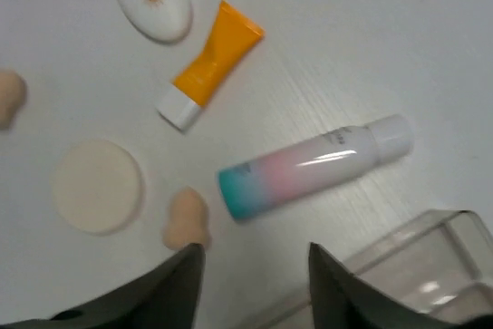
If a divider were set up midway between the orange tube at (235, 33) and the round beige puff at (98, 184), which compartment would the orange tube at (235, 33) end up in, from the camera's view: left or right? Right.
Sweeping the orange tube at (235, 33) away from the round beige puff at (98, 184) means moving it which way in the image, right or left? Right.
To drag the bottle at (335, 157) toward the middle of the image, which side of it do you hold, right or left? Left.
Which way, right or left, is the wrong direction to pan the camera to centre the bottle at (335, 157)? Left.
Sweeping a ruler's edge top-to-bottom across the picture, which object does it meet first, the orange tube at (235, 33) or the bottle at (335, 157)? The orange tube.
